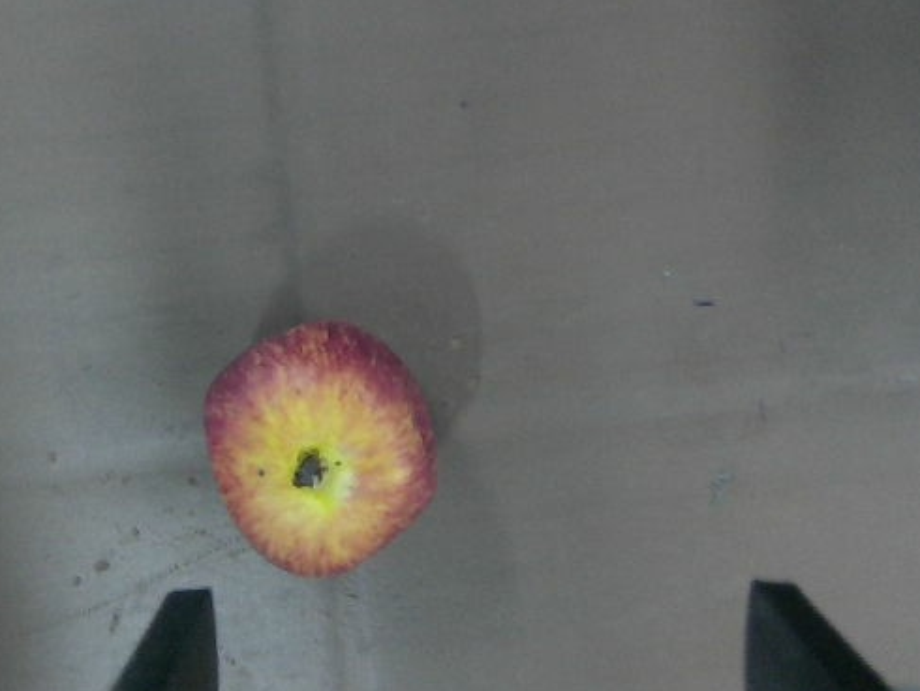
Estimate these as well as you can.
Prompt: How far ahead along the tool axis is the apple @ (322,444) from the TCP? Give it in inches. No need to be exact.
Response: Roughly 3 inches.

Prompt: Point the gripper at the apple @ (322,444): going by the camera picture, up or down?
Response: Up.

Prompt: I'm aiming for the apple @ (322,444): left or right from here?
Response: Left.

